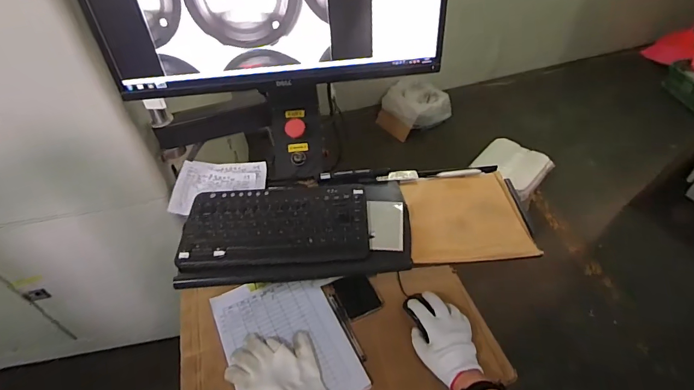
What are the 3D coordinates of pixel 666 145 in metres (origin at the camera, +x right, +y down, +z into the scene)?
(1.579, -0.247, 1.938)

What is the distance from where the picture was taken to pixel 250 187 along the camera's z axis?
0.763m

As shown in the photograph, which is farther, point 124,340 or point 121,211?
point 124,340

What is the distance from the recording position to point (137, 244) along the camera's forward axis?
3.394 feet

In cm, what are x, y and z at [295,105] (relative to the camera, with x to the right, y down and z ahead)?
(-10.7, -18.8, 82.4)

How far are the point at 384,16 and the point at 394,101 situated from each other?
147.5cm

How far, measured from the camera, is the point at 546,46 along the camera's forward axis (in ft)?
7.288

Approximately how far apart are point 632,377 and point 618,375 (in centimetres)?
3.7

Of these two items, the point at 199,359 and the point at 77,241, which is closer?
the point at 199,359

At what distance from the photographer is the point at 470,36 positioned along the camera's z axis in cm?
228.8

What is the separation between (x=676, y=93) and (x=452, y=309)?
202.5cm

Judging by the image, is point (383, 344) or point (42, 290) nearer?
point (383, 344)

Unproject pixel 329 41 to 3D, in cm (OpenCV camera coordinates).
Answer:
(-2.8, -25.2, 64.3)

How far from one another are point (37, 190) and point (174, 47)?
532mm

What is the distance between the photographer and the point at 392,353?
27.99 inches

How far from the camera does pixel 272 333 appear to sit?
2.451 feet

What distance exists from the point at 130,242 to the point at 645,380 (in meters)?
1.589

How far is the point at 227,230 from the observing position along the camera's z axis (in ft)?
2.194

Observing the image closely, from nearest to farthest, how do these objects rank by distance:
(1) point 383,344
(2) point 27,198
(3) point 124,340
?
(1) point 383,344, (2) point 27,198, (3) point 124,340

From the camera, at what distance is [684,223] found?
1.563 meters

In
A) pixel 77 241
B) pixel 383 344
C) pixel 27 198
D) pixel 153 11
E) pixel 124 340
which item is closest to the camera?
pixel 153 11

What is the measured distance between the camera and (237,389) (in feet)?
2.213

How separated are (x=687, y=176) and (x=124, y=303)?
199.4 centimetres
